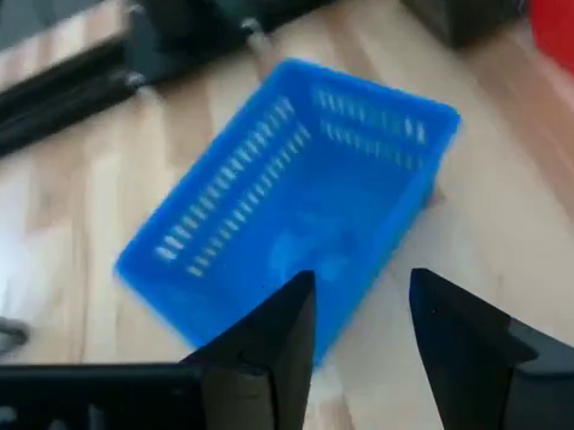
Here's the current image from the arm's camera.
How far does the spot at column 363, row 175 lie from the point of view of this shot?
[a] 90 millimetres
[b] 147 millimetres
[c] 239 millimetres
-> c
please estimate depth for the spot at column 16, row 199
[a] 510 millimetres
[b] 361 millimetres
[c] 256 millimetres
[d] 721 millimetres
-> b
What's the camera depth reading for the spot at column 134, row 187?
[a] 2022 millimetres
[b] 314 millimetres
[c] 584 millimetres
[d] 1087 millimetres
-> b
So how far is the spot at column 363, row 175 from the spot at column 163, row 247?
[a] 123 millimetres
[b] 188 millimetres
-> a
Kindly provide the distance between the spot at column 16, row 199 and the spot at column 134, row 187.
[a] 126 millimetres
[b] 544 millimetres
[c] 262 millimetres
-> a
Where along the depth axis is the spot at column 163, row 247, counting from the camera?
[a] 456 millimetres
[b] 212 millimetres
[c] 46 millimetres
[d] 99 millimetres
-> b
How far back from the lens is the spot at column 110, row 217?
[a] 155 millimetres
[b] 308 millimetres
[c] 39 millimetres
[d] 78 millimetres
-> b
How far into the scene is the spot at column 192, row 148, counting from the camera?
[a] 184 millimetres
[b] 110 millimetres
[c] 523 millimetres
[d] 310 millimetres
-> d
